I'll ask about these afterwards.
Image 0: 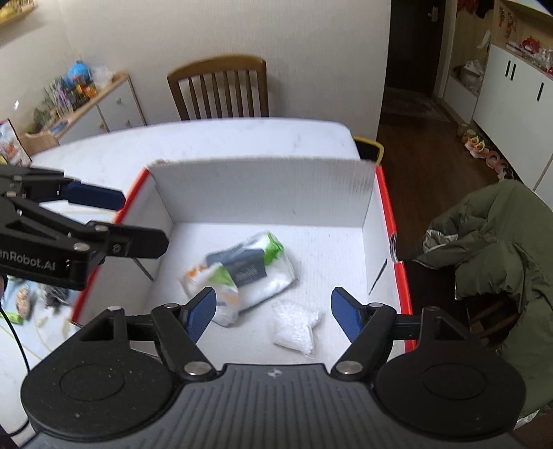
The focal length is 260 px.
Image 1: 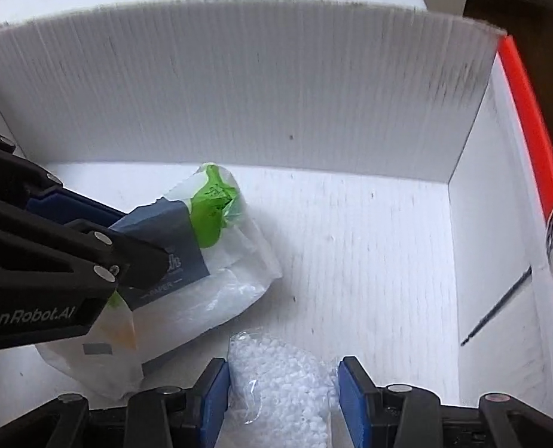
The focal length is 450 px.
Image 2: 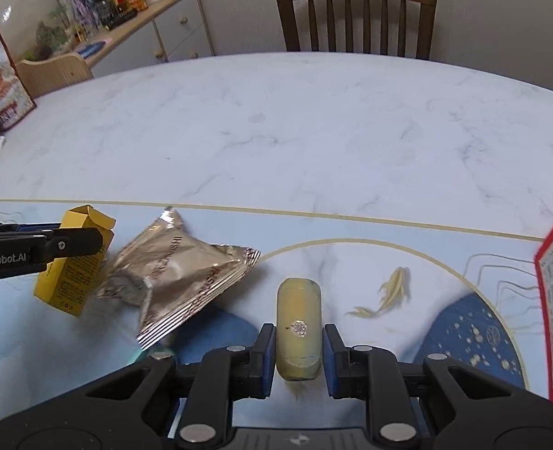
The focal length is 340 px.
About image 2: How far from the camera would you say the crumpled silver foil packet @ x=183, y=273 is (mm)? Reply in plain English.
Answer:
I'd say 211 mm.
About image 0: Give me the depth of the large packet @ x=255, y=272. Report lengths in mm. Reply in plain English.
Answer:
Around 272 mm.
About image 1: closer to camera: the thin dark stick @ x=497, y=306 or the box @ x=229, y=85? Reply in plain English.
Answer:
The thin dark stick, it seems.
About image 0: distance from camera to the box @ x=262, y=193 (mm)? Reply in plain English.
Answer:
I'd say 312 mm.
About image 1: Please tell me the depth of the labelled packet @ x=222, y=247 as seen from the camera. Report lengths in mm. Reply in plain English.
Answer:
Depth: 183 mm.
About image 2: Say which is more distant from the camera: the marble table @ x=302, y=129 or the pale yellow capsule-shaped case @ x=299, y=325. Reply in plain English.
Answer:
Probably the marble table.
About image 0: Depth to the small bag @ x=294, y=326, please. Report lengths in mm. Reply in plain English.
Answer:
Depth: 248 mm.
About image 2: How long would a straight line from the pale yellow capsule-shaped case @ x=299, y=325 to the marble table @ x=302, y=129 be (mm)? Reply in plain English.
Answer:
Looks like 250 mm.
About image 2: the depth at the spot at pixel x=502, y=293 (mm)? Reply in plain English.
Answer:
About 202 mm from the camera.
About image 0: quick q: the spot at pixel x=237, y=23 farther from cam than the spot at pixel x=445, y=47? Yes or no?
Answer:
No.
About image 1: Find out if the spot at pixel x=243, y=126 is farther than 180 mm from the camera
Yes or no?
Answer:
Yes.
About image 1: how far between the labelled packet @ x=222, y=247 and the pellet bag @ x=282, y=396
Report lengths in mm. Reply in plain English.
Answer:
About 70 mm apart.
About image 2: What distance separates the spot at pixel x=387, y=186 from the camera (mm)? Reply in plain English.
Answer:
278 mm from the camera.
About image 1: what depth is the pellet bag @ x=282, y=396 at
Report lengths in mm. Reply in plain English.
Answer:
About 136 mm from the camera.
